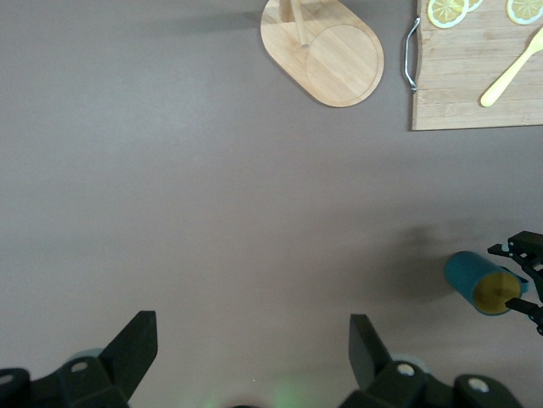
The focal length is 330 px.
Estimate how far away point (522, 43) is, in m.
0.52
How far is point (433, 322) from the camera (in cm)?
64.5
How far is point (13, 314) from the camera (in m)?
0.64
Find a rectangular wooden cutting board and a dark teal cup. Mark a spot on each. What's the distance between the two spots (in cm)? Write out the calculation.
Rectangular wooden cutting board: pixel (462, 57), depth ~ 52.3 cm
Dark teal cup: pixel (485, 284), depth ~ 53.1 cm
Gap in the image plane ~ 36.8 cm
Depth gap = 53.1 - 52.3 = 0.8 cm
Straight-line distance = sqrt(gap in the image plane**2 + depth gap**2) = sqrt(36.8**2 + 0.8**2) = 36.8 cm
